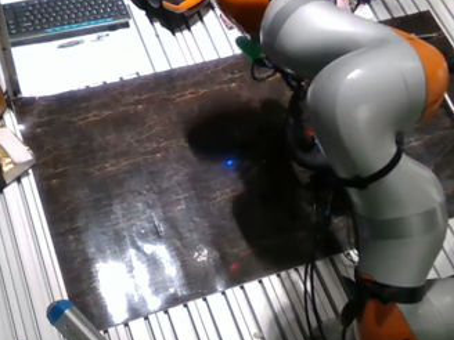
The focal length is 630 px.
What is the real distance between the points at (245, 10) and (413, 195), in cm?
48.1
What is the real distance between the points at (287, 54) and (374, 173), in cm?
25.5
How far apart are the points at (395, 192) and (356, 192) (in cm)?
5.9
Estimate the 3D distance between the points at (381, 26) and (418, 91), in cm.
14.8
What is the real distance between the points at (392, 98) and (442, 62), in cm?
11.0
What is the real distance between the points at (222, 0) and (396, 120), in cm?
43.4
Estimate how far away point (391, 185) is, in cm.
90.9
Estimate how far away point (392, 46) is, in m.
0.909
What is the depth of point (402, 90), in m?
0.876
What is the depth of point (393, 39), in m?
0.935
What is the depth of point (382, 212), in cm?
93.1
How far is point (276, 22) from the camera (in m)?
1.042
